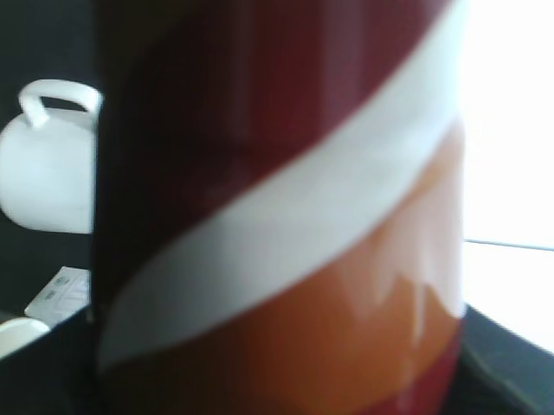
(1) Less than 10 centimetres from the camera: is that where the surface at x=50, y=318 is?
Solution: No
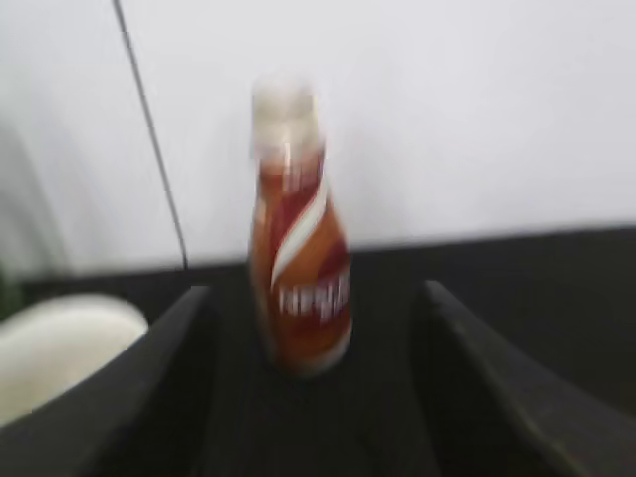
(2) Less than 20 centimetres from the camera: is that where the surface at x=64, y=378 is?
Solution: No
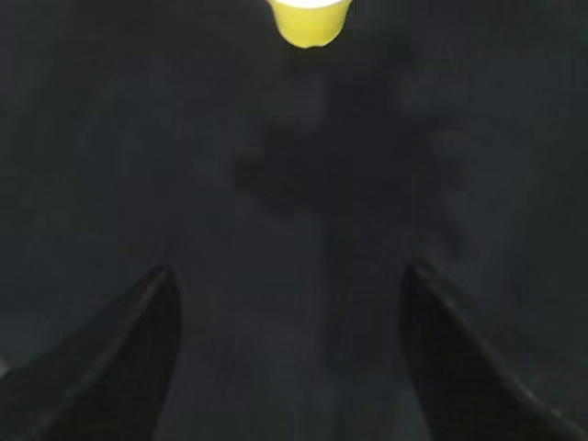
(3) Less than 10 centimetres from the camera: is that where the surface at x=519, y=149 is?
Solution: No
